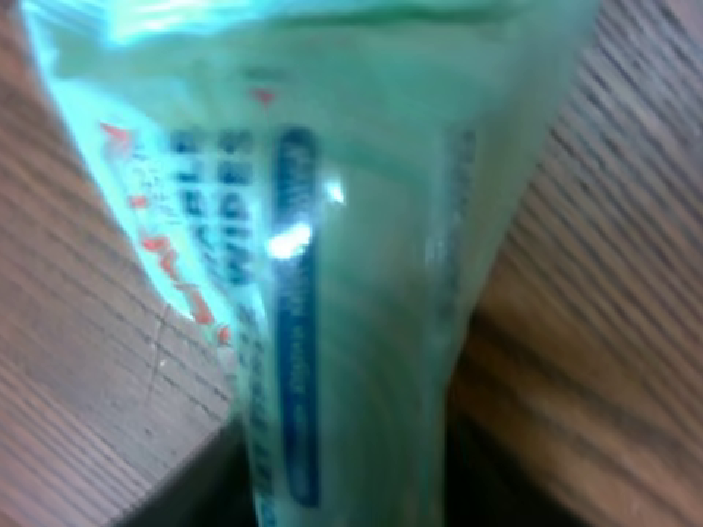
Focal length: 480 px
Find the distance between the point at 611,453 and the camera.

approximately 4.2 inches

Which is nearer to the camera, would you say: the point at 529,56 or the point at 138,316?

the point at 529,56

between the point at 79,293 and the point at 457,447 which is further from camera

the point at 79,293

